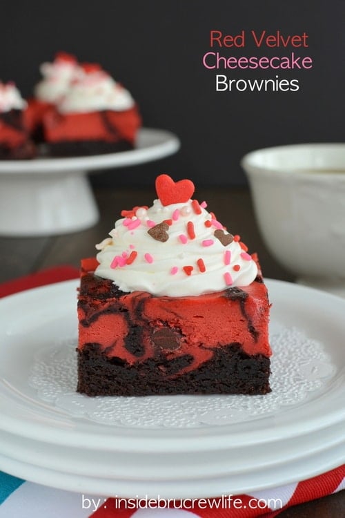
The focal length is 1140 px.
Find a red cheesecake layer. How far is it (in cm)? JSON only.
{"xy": [173, 331], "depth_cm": 32.4}
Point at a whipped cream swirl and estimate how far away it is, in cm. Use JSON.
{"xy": [174, 252], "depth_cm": 32.7}
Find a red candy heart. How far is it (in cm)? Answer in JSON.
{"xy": [173, 190], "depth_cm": 33.6}
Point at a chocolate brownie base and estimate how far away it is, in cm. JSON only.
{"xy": [164, 371], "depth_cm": 32.7}
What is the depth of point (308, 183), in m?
0.406
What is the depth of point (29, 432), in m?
0.285
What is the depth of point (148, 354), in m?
0.327
